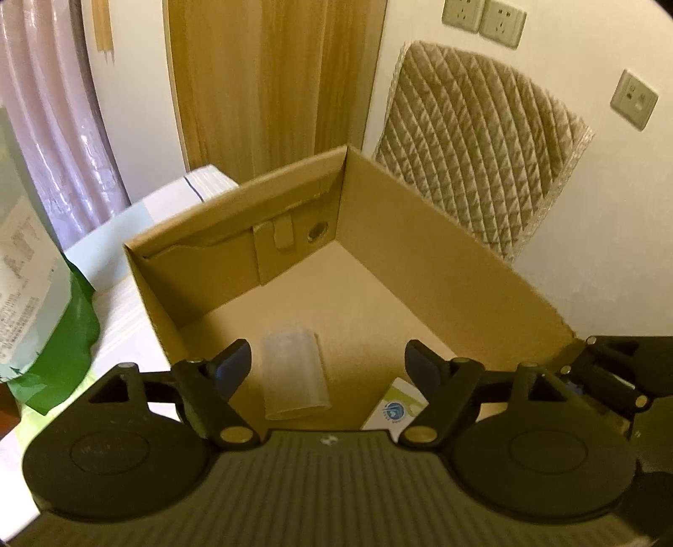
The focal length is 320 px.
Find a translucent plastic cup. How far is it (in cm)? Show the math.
Position in the image: (294, 374)
Edge pixels: (260, 378), (323, 369)
Apparent size = √((323 − 260)² + (378 − 369)²) = 64 px
Real size ≈ 5.8 cm
Depth = focal length × real size / apparent size = 320 × 5.8 / 64 = 29.0 cm
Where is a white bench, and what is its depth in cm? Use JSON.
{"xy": [122, 324], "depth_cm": 28.6}
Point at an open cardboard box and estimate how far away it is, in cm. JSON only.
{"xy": [420, 261], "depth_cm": 27.6}
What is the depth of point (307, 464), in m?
0.051
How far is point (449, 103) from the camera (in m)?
0.551
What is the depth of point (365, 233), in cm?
32.0
